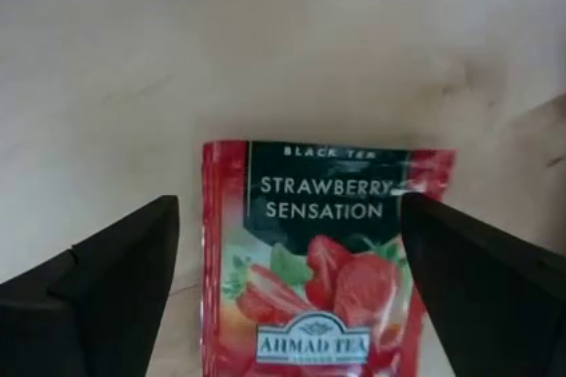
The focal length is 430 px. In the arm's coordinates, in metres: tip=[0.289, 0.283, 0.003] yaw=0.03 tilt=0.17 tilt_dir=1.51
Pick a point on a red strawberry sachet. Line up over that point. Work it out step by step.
Red strawberry sachet: pixel (321, 250)
Spot straight below the gripper: (292, 211)
Error right in the image ≈ 0.008 m
Error up in the image ≈ -0.011 m
Image right, in the arm's axes = (cos(yaw), sin(yaw)) = (cos(0.03), sin(0.03)) = (1.000, 0.030)
Image up, in the arm's axes = (-sin(yaw), cos(yaw)) = (-0.030, 1.000)
Move = error right * image right + error up * image up = 0.008 * (1.000, 0.030) + (-0.011) * (-0.030, 1.000) = (0.008, -0.011) m
Target = tip + move = (0.289, 0.283) + (0.008, -0.011) = (0.297, 0.272) m
Distance to move = sqrt(0.008^2 + (-0.011)^2) = 0.014 m
Lined up already (within 0.02 m)? 0.014 < 0.02, so yes
